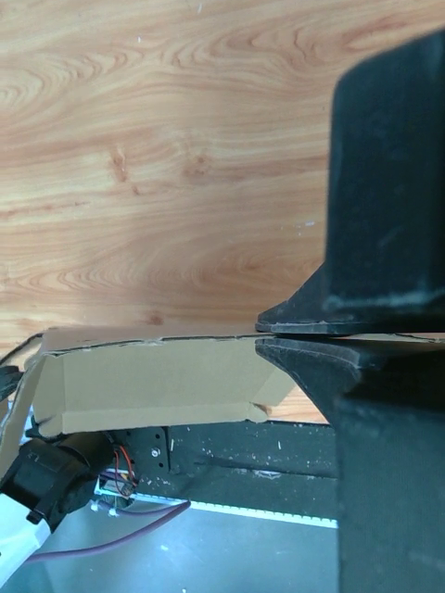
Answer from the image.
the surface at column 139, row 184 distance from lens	435 millimetres
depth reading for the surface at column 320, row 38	366 millimetres
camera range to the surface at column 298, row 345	101 millimetres
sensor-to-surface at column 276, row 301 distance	415 millimetres
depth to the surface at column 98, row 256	464 millimetres
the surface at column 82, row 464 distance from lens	399 millimetres
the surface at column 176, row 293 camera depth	445 millimetres
